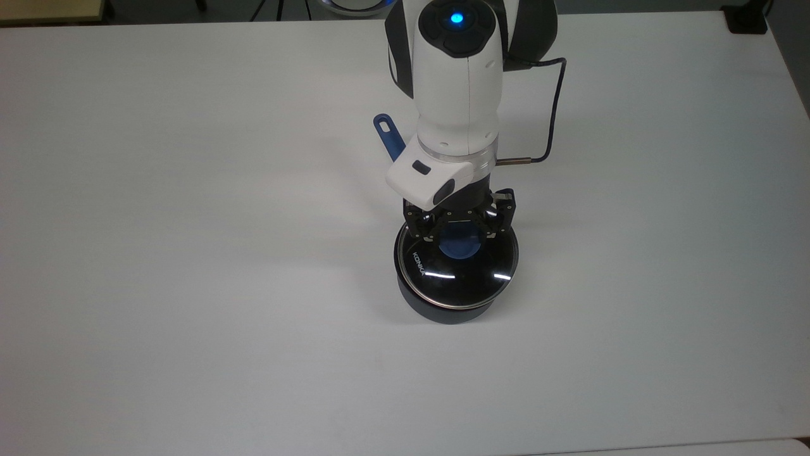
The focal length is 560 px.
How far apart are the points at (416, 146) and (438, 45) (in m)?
0.135
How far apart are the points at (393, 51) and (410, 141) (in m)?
0.095
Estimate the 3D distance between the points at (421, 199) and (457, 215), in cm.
13.6
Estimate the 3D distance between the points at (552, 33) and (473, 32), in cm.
14.6
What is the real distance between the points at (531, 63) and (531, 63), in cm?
0.1
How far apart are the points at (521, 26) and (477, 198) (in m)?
0.188
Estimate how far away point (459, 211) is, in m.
0.653
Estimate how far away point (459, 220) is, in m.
0.712
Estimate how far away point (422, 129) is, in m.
0.576
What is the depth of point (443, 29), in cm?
48.8
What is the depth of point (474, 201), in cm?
64.5
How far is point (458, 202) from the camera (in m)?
0.642
